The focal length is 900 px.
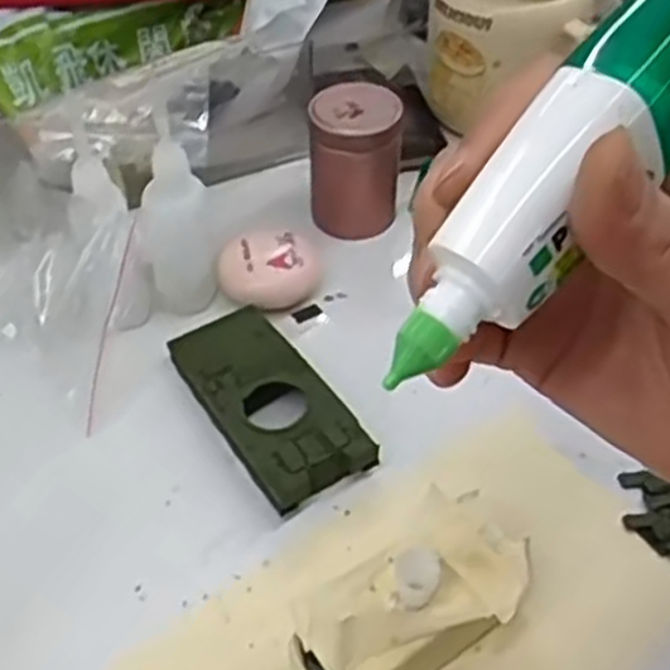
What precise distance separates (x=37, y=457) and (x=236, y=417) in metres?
0.089

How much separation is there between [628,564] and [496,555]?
6.8 centimetres

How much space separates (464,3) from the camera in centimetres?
47.1

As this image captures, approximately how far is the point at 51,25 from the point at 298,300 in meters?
0.208

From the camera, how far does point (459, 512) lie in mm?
315

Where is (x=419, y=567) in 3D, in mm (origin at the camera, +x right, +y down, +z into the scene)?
(27, 75, 288)

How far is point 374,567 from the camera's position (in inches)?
12.01

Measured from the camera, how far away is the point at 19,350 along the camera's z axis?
408 millimetres

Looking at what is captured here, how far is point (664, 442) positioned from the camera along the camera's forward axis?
23.9cm

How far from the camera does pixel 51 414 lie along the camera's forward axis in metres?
0.386

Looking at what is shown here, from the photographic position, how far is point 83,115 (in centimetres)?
42.3

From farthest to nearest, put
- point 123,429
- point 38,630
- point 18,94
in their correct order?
1. point 18,94
2. point 123,429
3. point 38,630

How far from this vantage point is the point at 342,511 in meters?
0.355

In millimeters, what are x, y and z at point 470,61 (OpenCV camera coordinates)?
(71, -145, 486)

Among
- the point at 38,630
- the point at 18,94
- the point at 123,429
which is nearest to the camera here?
the point at 38,630

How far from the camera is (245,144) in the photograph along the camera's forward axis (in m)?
0.502

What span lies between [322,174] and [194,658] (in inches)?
9.45

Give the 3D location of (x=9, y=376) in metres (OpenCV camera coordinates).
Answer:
(-0.149, 0.019, 0.402)

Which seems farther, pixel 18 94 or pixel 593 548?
pixel 18 94

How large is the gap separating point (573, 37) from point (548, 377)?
280mm

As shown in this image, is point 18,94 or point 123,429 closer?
point 123,429

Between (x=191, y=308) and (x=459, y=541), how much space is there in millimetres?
186
